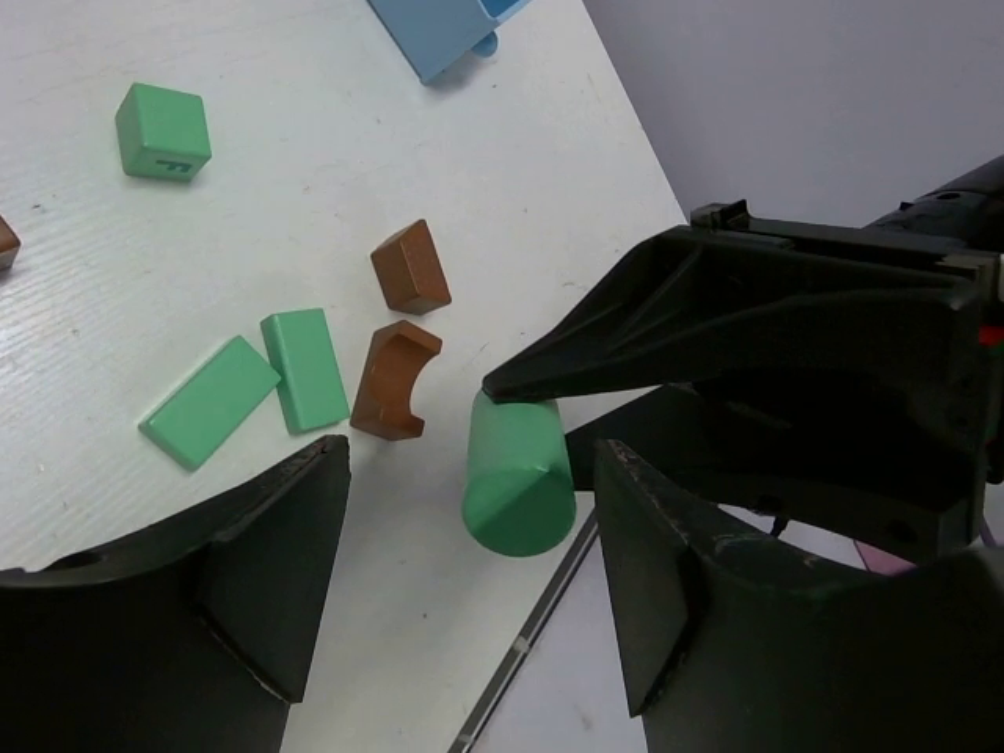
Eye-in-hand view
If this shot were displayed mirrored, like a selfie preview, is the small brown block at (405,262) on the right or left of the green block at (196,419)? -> Left.
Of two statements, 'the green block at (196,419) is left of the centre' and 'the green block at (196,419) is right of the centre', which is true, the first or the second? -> The first.
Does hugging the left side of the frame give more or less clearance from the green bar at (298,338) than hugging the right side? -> Less.
